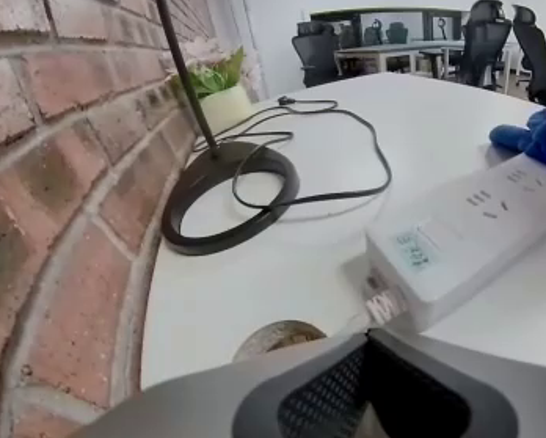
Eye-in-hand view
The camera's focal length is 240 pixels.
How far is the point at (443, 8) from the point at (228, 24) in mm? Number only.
3445
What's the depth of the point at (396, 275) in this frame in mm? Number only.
92
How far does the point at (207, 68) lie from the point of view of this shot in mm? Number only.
447
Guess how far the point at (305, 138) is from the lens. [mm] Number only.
331
